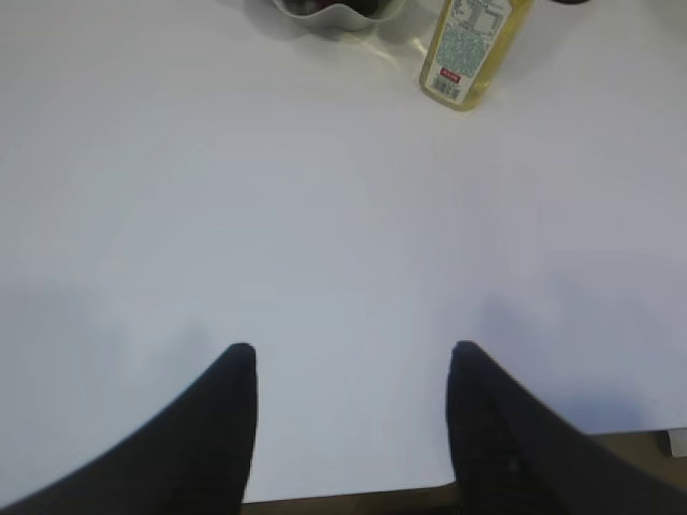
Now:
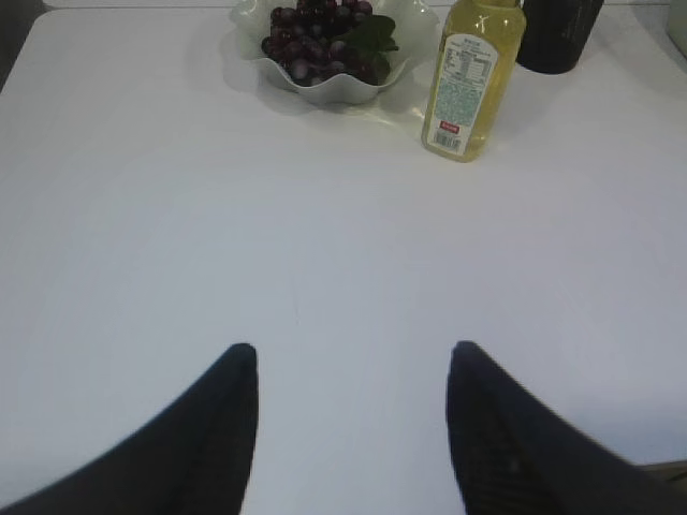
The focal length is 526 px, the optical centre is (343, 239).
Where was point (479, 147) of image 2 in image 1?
[480, 95]
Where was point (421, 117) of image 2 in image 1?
[421, 52]
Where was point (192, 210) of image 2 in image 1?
[175, 151]
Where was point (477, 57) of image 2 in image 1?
[488, 8]
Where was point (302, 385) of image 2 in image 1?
[284, 345]
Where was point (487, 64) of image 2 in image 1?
[499, 18]
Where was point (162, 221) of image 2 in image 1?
[143, 162]
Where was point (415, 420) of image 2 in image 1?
[390, 382]
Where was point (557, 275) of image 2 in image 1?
[539, 241]
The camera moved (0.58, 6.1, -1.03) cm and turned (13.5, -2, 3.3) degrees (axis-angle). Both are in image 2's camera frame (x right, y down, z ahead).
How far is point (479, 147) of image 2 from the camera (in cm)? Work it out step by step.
In image 1: (480, 95)
Lens distortion: small
Corrected for the turn = (480, 95) rotated by (-13.5, 2, -3.3) degrees = (490, 214)
Shift in y = 214 − 147 = 67 px
Pixels from centre = 214 − 239 = -25 px
Depth = (focal length × move down − pixels from centre × move ahead) ÷ shift = (526 × 6.1 − (-25) × (-1.03)) ÷ 67 = (3208.6 − 25.75) ÷ 67 = 3182.85 ÷ 67 = 47.5 cm
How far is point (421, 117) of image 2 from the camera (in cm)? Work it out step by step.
In image 1: (421, 52)
Lens distortion: small
Corrected for the turn = (421, 52) rotated by (-13.5, 2, -3.3) degrees = (428, 178)
Shift in y = 178 − 117 = 61 px
Pixels from centre = 178 − 239 = -61 px
Depth = (focal length × move down − pixels from centre × move ahead) ÷ shift = (526 × 6.1 − (-61) × (-1.03)) ÷ 61 = (3208.6 − 62.83) ÷ 61 = 3145.77 ÷ 61 = 51.6 cm
